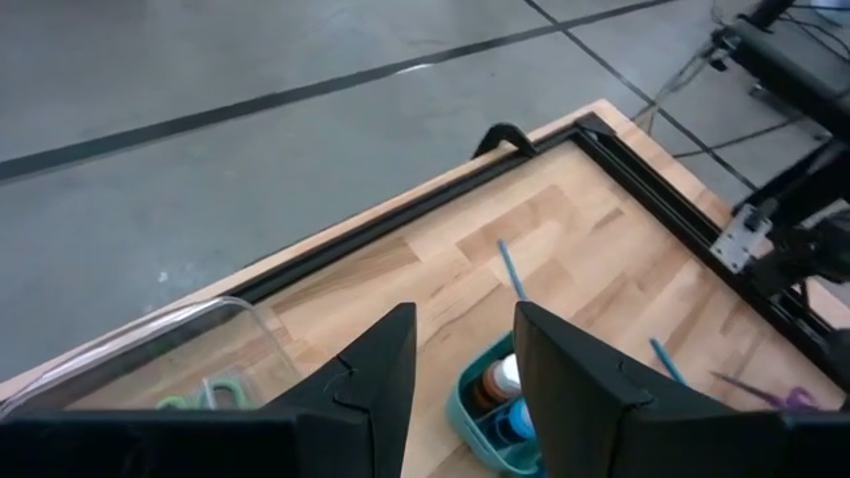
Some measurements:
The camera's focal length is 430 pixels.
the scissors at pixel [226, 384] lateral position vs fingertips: left by 189 millimetres
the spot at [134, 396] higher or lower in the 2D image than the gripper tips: lower
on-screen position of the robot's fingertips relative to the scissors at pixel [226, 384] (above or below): above
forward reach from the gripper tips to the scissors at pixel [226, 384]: 214 millimetres
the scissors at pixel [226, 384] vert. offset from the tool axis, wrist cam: down by 190 millimetres
